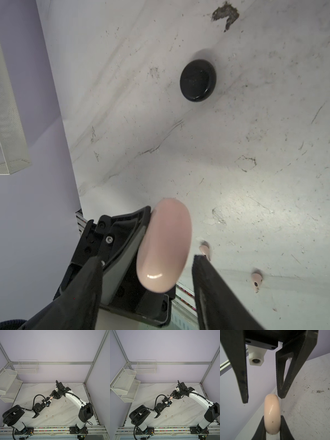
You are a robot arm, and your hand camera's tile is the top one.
How far away is the round black case near x=198, y=79 from the hand's fingertips? Roughly is fine. Write numbers in words.
Eight inches

Tell me whether the small dark scrap near x=226, y=14 is above or below the gripper axis in the wrist view, and how far. Roughly is fine. Write numbers in words.
Five inches up

Distance the end effector must still advance to draw level with the small dark scrap near x=226, y=14? Roughly is fine. Write numbers in words.
Eight inches

How far does the small dark scrap near x=226, y=14 sit to either side of the jaws? Roughly is fine. Write numbers in words.
Four inches to the right

